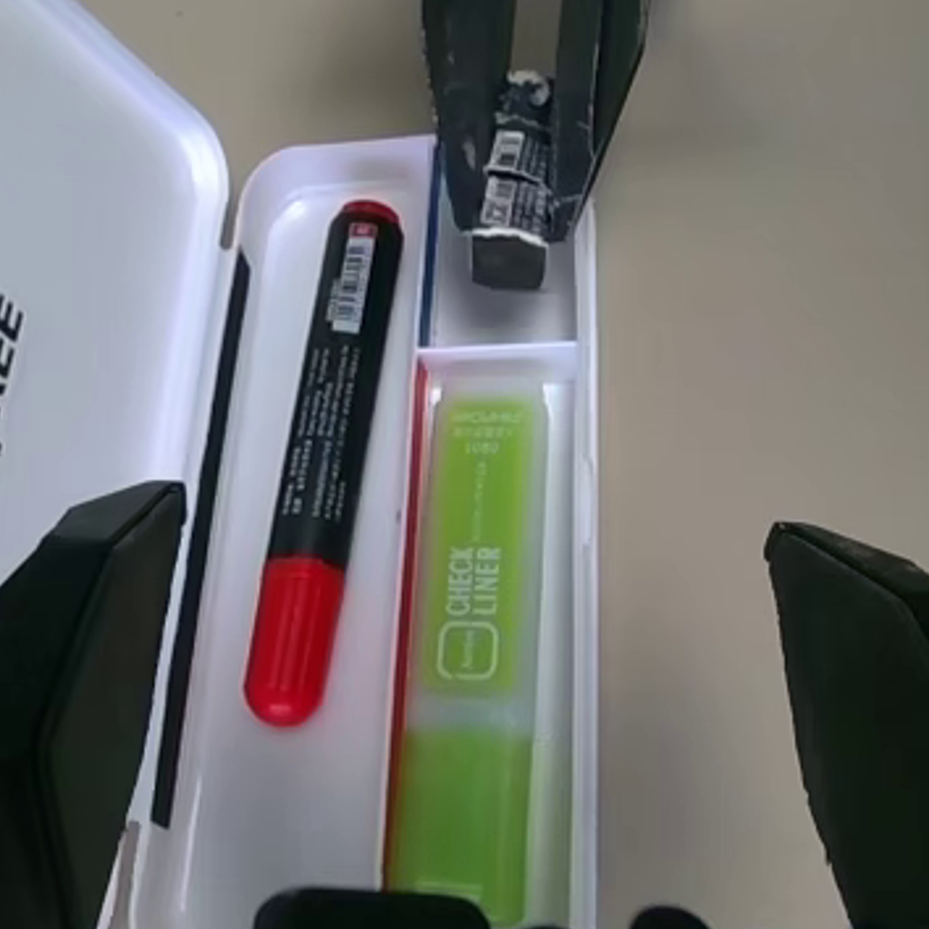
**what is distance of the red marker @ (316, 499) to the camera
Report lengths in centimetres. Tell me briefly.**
In this image, the depth of the red marker @ (316, 499) is roughly 21cm.

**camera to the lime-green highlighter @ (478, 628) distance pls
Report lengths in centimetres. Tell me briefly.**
Along the camera's viewing axis, the lime-green highlighter @ (478, 628) is 20cm out.

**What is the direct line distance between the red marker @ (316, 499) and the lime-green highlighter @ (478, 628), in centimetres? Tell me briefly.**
From the red marker @ (316, 499) to the lime-green highlighter @ (478, 628) it is 4cm.

